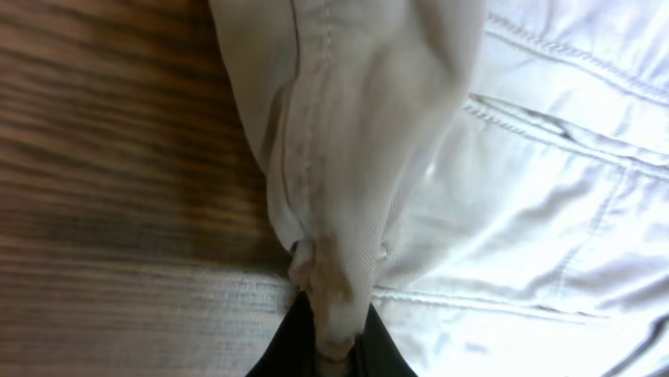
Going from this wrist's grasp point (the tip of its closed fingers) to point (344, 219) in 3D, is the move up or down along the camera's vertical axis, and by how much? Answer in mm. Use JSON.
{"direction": "up", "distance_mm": 26}

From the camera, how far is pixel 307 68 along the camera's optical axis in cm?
8.0

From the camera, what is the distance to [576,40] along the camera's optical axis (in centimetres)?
9.1

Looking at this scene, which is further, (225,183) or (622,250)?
(622,250)

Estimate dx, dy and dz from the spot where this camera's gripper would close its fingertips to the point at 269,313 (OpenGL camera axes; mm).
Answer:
(-20, -6, -12)

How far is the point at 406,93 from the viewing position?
0.09 metres

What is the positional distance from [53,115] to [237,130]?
41 mm

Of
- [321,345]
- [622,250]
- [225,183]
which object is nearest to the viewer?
[321,345]

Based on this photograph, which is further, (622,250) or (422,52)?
(622,250)

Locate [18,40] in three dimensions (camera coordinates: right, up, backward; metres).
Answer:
(-0.068, 0.032, -0.072)

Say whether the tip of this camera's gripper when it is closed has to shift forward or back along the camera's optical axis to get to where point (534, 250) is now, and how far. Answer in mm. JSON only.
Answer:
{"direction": "forward", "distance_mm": 18}

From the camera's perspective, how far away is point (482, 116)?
3.70 inches

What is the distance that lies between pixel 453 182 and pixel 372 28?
48 mm

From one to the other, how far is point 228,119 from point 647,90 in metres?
0.12

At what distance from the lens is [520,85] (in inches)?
3.65

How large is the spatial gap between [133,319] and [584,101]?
14.7cm

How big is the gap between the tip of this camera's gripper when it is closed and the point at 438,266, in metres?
0.04

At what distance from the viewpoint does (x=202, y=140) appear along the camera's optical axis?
0.09 meters

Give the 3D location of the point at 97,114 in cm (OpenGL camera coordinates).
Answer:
(-5.6, 1.8, -7.9)

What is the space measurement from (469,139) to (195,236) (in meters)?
0.08

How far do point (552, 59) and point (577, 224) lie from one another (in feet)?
0.18

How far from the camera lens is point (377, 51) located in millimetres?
82

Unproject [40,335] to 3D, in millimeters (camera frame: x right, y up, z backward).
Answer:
(-84, -41, -95)

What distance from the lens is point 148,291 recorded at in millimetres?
97

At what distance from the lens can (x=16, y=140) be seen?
78 mm

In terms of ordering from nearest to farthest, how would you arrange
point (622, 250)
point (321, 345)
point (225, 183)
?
point (321, 345) < point (225, 183) < point (622, 250)
